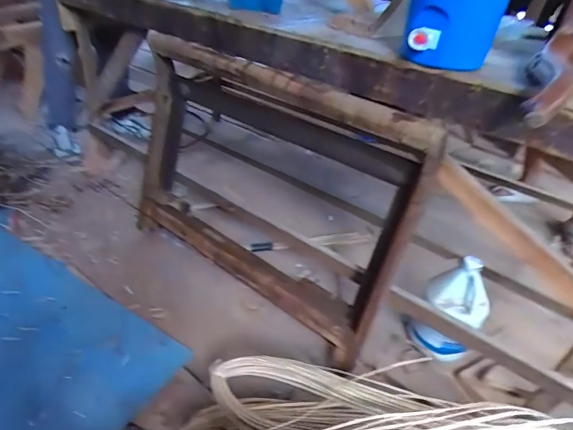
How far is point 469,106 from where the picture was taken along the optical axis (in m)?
0.690

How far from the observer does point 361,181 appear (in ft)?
5.870

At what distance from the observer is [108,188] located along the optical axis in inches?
65.11

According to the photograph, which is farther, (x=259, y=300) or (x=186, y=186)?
(x=186, y=186)

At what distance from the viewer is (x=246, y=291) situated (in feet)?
4.131

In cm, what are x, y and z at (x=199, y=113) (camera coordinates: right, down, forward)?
(-46.6, -54.8, 212.7)

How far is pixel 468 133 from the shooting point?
236.4 cm

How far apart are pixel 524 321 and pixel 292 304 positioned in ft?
2.505

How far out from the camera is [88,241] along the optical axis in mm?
1366

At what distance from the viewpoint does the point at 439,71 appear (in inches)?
27.92

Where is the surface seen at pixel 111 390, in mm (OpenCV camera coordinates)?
(-411, 413, 928)

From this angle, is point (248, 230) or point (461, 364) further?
point (248, 230)

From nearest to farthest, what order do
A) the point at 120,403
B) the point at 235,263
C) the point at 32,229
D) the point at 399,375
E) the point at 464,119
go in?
1. the point at 464,119
2. the point at 120,403
3. the point at 399,375
4. the point at 235,263
5. the point at 32,229

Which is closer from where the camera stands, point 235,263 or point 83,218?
point 235,263

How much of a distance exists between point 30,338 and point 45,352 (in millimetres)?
69

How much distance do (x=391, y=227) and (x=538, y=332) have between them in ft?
2.370

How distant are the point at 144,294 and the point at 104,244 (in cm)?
28.5

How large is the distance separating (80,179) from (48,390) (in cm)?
97.1

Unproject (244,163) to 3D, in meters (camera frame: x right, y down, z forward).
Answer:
(-0.197, -0.241, 1.843)

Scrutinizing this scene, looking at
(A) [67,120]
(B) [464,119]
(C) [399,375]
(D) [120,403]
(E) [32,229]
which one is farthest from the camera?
(A) [67,120]

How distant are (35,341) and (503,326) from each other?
134.1 centimetres

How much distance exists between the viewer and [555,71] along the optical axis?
554mm

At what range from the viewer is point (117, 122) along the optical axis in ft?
6.530
